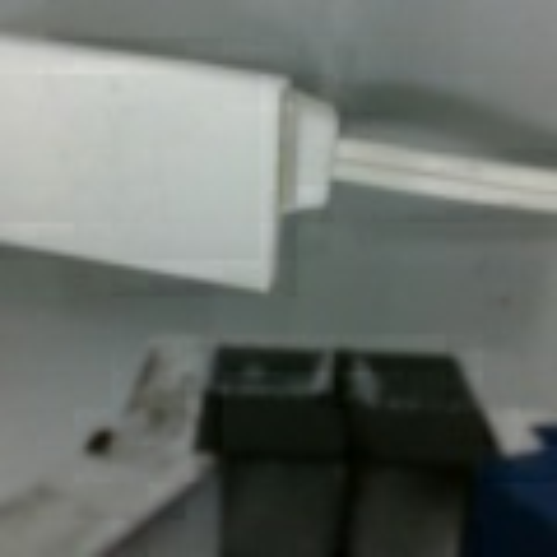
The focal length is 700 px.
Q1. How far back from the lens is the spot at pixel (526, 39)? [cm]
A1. The depth of the spot at pixel (526, 39) is 11.9 cm.

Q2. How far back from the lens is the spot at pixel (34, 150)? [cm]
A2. The depth of the spot at pixel (34, 150) is 9.8 cm.

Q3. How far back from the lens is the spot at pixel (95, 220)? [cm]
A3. The depth of the spot at pixel (95, 220) is 10.3 cm.

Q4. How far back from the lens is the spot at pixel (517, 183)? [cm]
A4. The depth of the spot at pixel (517, 183) is 12.0 cm.

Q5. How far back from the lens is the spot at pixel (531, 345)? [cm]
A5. The depth of the spot at pixel (531, 345) is 14.5 cm.

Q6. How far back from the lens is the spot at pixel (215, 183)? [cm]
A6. The depth of the spot at pixel (215, 183) is 10.1 cm.

